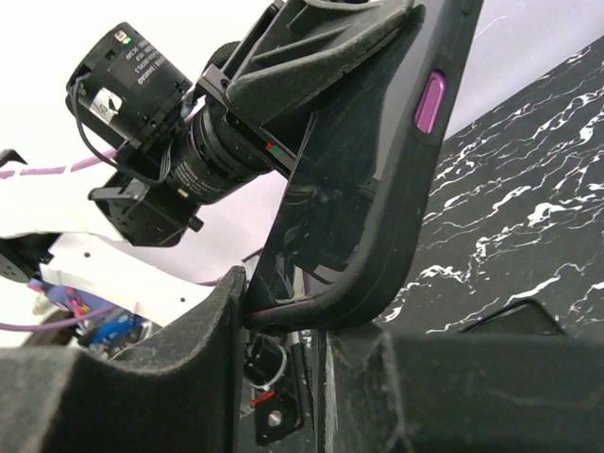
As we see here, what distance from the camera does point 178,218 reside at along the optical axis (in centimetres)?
29.6

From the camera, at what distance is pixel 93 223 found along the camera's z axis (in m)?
0.358

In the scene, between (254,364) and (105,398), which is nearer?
(105,398)

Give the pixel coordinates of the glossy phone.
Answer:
(327,226)

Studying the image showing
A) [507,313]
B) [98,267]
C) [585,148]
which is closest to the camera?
[507,313]

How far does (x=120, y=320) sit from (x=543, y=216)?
2.853 feet

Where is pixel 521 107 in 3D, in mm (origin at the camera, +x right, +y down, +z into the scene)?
(349, -190, 646)

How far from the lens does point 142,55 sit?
0.791 feet

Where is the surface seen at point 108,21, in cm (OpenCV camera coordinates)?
(-27.4, -29.0, 57.7)

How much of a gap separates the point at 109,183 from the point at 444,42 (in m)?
0.293

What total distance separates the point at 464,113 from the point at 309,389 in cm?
52.2

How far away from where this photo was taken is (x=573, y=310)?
0.394 m

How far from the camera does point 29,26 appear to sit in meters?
0.568

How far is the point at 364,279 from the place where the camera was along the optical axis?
0.086 meters

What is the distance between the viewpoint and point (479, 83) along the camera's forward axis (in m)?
0.697

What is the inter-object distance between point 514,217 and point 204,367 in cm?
52.5

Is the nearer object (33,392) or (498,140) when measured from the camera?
(33,392)

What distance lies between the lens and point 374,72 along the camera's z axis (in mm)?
136
